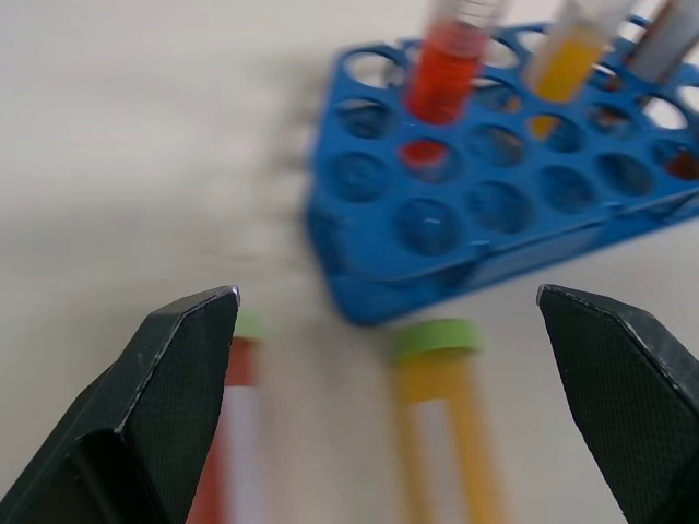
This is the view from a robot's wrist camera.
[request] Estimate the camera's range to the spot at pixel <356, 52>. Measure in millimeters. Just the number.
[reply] 244
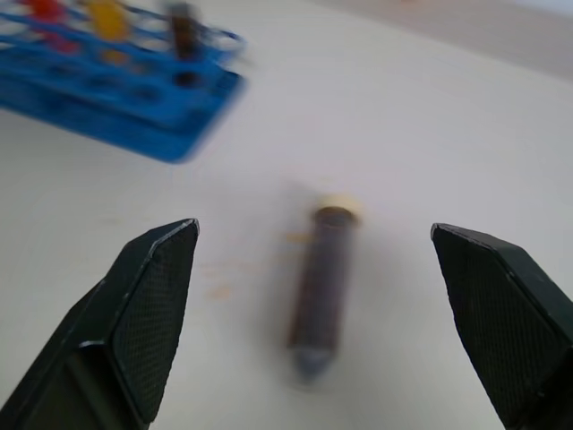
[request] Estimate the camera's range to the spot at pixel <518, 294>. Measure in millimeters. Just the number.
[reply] 65
